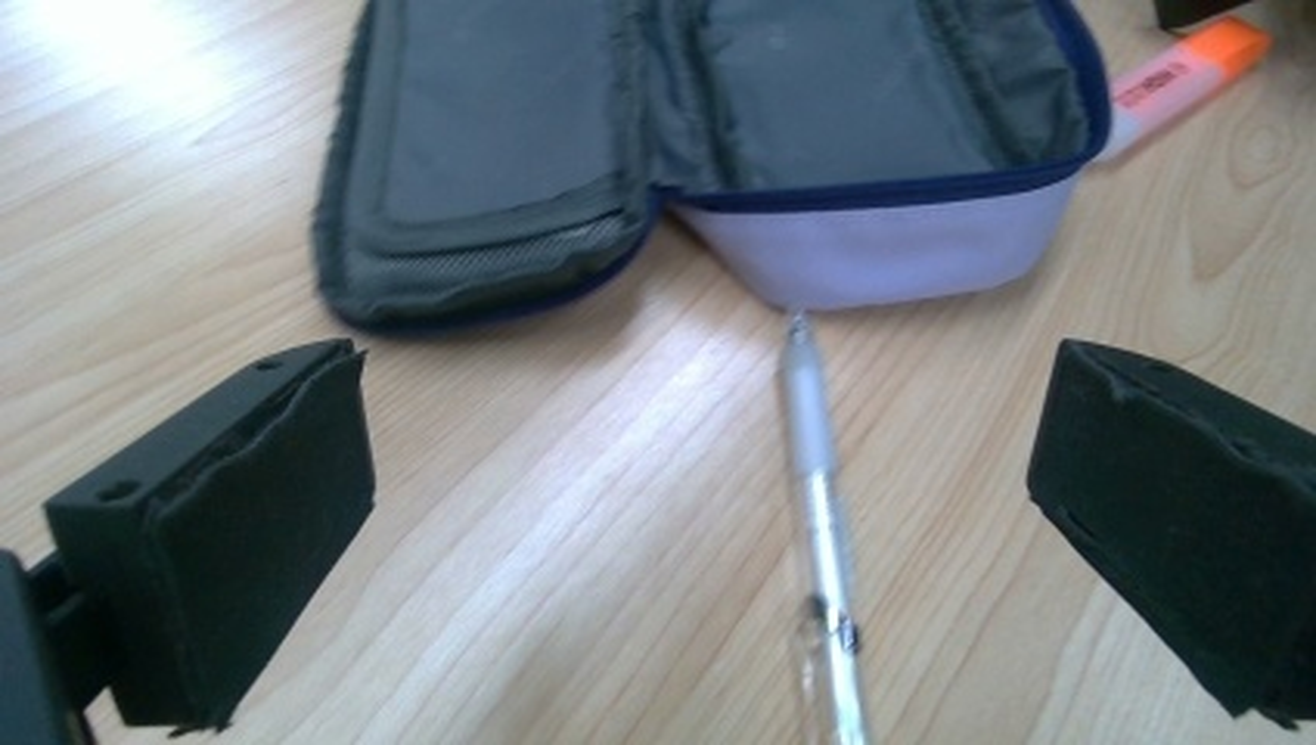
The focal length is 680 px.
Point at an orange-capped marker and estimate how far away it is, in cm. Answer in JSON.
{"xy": [1193, 69], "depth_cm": 26.2}
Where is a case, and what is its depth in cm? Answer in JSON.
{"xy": [864, 135], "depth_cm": 23.8}
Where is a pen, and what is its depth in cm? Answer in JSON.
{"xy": [833, 687], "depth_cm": 15.3}
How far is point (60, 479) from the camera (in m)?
0.168
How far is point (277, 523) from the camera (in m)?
0.067
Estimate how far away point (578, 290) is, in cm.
18.3
